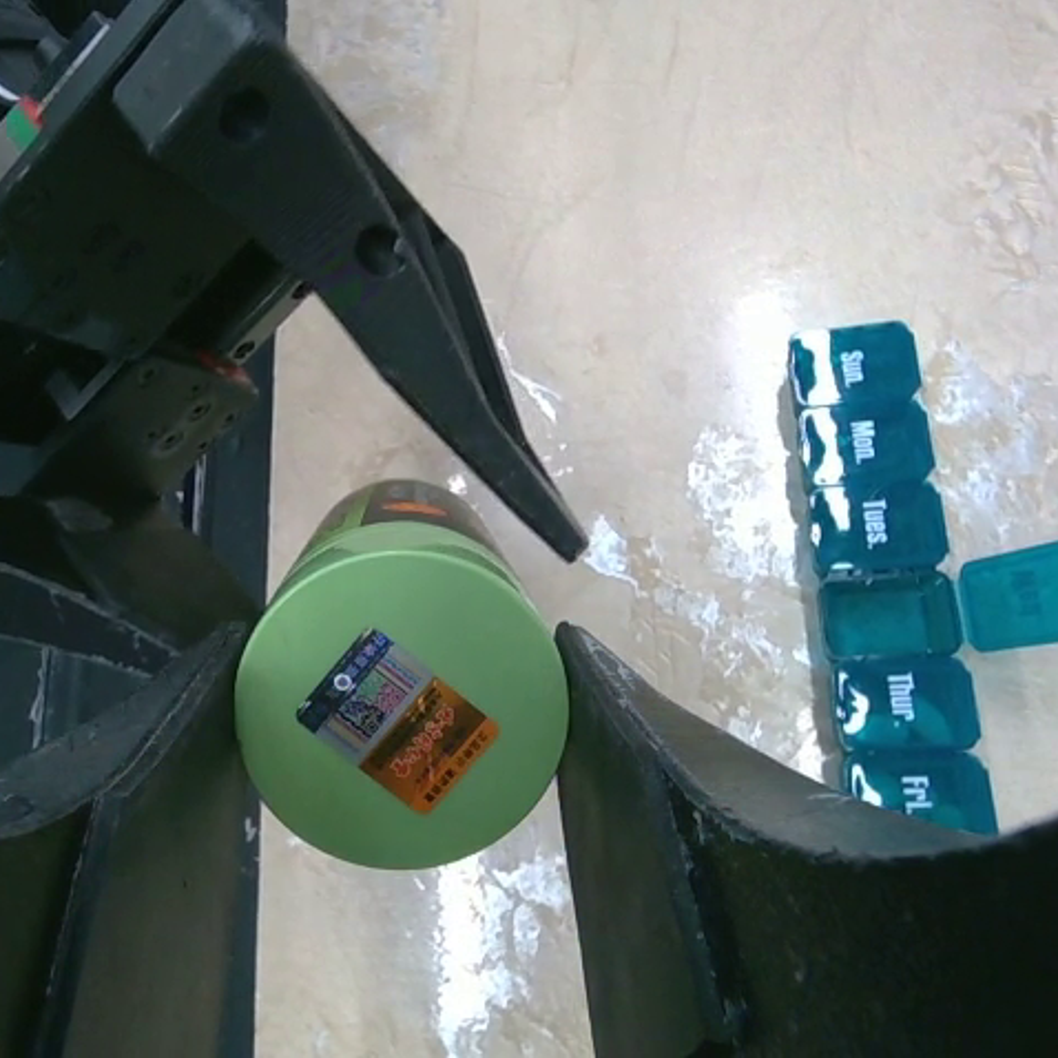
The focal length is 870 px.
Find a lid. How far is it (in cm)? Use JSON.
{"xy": [1028, 598], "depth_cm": 25.0}
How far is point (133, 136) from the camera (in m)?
0.125
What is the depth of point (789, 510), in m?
0.312
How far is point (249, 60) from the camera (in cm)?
11.0
